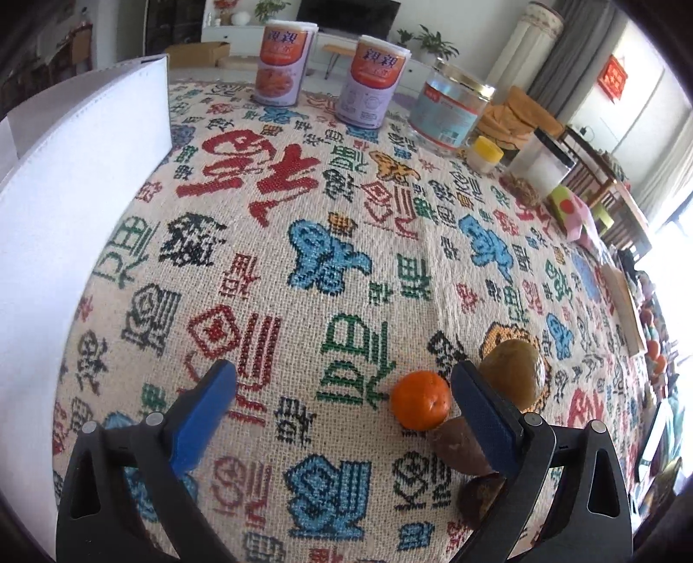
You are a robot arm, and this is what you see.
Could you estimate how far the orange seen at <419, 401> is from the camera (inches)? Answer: 4.9 inches.
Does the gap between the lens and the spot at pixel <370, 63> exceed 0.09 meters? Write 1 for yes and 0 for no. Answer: 1
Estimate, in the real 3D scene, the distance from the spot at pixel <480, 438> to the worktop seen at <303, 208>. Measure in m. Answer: 0.186 meters.
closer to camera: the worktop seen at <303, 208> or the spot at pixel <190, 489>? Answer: The spot at pixel <190, 489>.
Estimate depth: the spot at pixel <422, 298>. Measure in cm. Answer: 18.5 centimeters.
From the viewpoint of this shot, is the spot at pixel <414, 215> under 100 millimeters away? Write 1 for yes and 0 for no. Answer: 0
